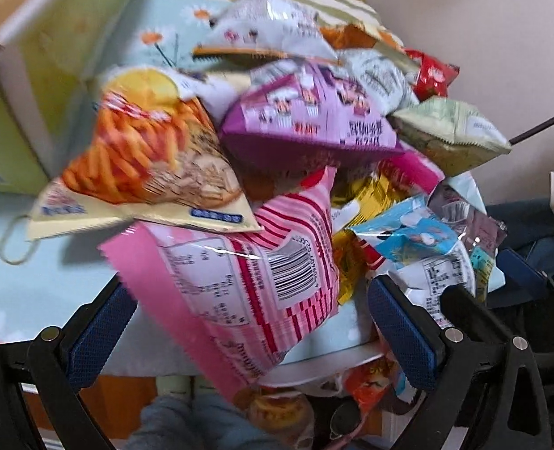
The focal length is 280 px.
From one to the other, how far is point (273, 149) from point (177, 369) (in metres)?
0.144

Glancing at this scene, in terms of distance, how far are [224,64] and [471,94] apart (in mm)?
869

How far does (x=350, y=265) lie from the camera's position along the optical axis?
0.187 meters

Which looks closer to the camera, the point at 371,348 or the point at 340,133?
the point at 340,133

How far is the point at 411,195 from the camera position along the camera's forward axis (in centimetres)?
21.3

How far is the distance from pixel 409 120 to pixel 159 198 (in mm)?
220

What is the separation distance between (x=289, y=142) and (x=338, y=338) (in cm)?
14.3

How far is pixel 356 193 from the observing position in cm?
18.7

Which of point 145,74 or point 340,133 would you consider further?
point 340,133

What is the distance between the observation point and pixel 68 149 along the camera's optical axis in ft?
0.463

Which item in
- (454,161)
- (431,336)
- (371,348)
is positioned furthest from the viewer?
(454,161)

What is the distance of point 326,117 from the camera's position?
0.158 m

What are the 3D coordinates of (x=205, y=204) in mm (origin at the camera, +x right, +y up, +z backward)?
(-35, 10, -129)

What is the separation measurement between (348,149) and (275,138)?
0.164 feet

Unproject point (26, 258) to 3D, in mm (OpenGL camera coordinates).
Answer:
(-150, -25, -114)

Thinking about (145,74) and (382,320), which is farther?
(145,74)

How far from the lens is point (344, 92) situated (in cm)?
16.8

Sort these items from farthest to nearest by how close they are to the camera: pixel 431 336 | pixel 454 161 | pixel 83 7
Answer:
1. pixel 454 161
2. pixel 83 7
3. pixel 431 336

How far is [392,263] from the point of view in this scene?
0.509 ft

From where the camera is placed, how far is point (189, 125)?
0.127m

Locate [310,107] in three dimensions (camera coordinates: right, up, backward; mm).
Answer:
(22, 70, -155)

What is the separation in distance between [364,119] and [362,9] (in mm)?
977

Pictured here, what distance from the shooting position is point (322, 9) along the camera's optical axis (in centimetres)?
65.2
